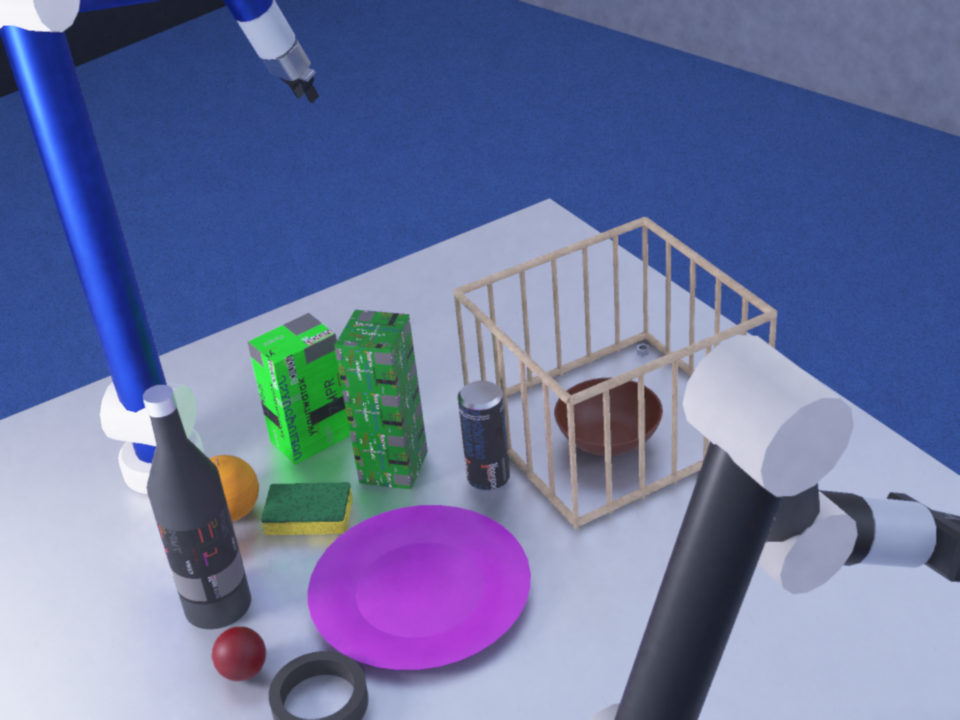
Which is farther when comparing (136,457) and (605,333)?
(605,333)

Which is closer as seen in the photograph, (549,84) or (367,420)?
(367,420)

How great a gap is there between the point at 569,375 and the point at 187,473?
604 millimetres

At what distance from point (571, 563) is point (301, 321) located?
44.9 cm

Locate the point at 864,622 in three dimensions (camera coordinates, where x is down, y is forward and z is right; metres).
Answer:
(0.276, 1.424, 0.404)

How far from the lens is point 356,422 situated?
5.252ft

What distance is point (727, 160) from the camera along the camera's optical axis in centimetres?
403.8

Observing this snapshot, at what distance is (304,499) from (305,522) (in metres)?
0.03

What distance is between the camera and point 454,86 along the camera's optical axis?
15.062 feet

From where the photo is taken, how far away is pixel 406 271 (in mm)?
2038

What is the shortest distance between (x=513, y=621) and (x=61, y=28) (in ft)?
2.50

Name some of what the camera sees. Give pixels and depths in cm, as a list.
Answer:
- can (484,435): 157.6 cm
- box (382,398): 156.7 cm

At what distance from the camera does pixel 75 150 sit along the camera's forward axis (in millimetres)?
1410

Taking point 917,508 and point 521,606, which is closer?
point 917,508

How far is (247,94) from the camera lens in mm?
4672

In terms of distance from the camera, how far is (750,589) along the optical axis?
147.4 centimetres

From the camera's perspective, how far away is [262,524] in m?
1.59

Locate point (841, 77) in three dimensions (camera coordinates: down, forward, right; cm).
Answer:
(-88.6, 424.7, 113.4)
